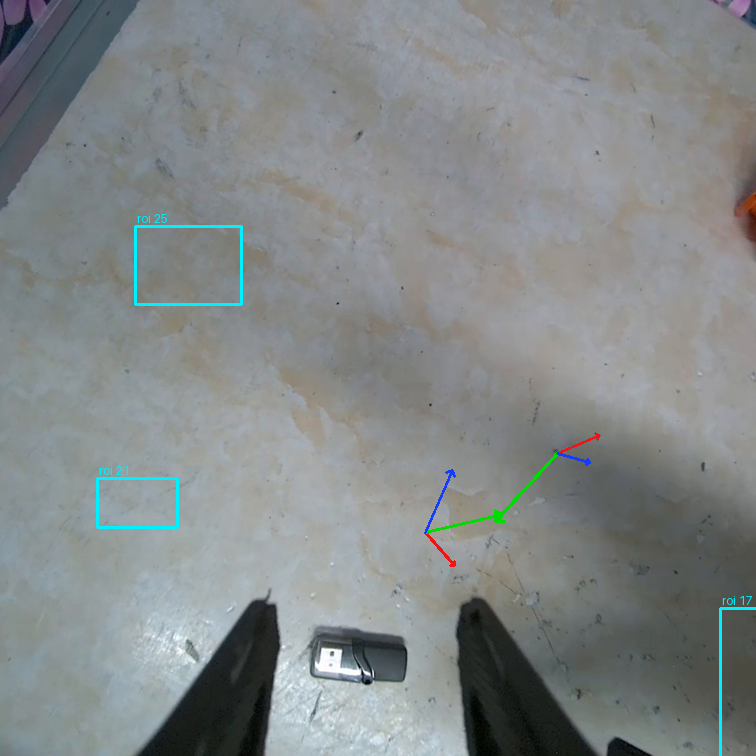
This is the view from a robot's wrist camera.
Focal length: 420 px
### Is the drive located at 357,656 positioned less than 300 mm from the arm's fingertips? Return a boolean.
true

